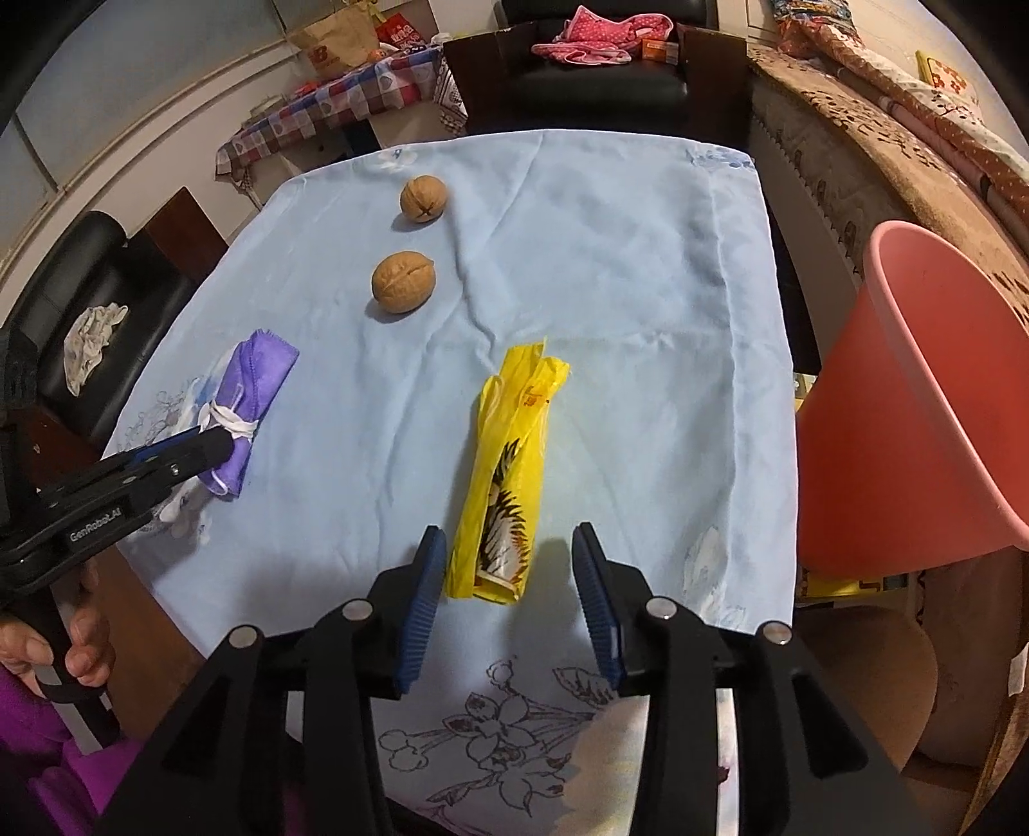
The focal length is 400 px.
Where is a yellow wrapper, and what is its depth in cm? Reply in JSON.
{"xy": [510, 476], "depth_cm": 13.1}
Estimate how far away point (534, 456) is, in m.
0.14
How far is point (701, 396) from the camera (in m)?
0.15
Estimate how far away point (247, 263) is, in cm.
30.7
